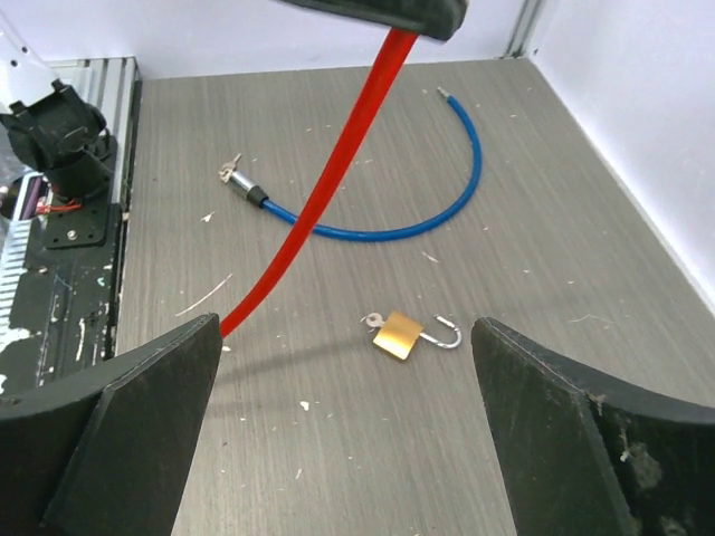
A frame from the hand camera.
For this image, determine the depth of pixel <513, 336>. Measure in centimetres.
12.0cm
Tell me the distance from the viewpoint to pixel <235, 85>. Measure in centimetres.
73.3cm
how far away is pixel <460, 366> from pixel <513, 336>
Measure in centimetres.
37.8cm
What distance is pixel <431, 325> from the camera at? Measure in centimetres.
50.7cm
